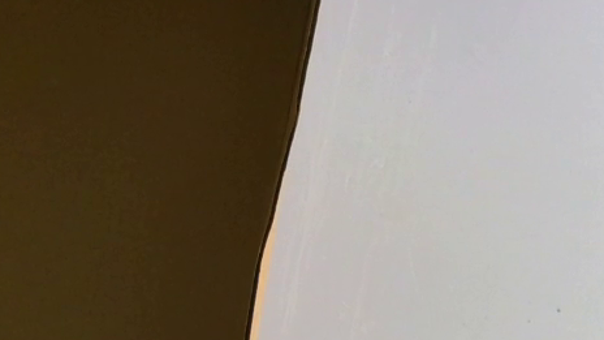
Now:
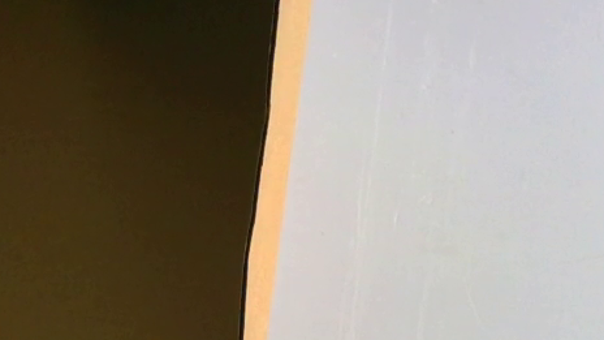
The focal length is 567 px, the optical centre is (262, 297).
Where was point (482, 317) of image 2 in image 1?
[418, 287]
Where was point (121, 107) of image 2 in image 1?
out of view
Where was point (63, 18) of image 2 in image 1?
out of view
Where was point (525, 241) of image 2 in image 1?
[464, 217]
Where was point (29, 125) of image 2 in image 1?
out of view
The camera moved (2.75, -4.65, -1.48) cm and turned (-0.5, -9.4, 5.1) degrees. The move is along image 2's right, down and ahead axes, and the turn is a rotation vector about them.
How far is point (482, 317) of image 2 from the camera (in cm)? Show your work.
Same point in image 1: (418, 287)
Lens distortion: small
Corrected for the turn = (418, 287) rotated by (0.5, 9.4, -5.1) degrees = (522, 262)
Disparity in y = 262 - 317 = -55 px
Pixels from centre = 262 - 297 = -35 px
Depth = (focal length * move down - pixels from centre * move ahead) / disparity = (567 * (-4.65) - (-35) * (-1.48)) / (-55) = (-2636.55 - 51.8) / (-55) = -2688.35 / (-55) = 48.9 cm
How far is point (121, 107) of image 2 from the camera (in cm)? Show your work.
Same point in image 1: out of view, so can't triangulate
Depth by eye ~ 19.4 cm
